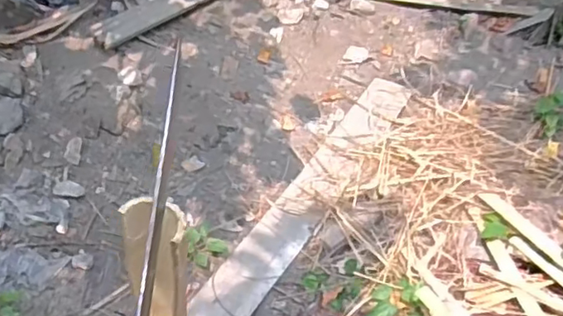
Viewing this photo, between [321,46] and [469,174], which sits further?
[321,46]

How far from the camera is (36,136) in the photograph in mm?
1317

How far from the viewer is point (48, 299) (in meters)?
1.038

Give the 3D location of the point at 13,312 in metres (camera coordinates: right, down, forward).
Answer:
(-0.494, 0.284, 0.996)

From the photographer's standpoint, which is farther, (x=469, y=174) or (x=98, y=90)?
(x=98, y=90)

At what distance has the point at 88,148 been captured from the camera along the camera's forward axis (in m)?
1.326

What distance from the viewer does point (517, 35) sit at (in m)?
1.718

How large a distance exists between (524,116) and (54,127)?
1116 mm

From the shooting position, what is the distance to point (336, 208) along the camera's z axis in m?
1.230

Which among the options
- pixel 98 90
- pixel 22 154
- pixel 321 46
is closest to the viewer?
pixel 22 154

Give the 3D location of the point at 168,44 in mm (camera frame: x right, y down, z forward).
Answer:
(-302, -298, 1535)

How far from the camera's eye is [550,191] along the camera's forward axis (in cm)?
132.4

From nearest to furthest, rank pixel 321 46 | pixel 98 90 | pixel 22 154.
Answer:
pixel 22 154 < pixel 98 90 < pixel 321 46

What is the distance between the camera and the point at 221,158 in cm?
136.3

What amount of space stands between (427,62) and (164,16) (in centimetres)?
70.8

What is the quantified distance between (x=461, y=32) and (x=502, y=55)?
123mm

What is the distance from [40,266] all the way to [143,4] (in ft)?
2.666

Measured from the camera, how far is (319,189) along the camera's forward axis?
130.8cm

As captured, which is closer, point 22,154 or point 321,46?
point 22,154

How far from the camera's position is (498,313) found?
1.107 metres

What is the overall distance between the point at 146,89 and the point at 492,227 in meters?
0.842

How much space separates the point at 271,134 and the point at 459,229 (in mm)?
472

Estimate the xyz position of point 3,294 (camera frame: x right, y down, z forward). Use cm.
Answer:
(-52.7, 25.7, 102.3)
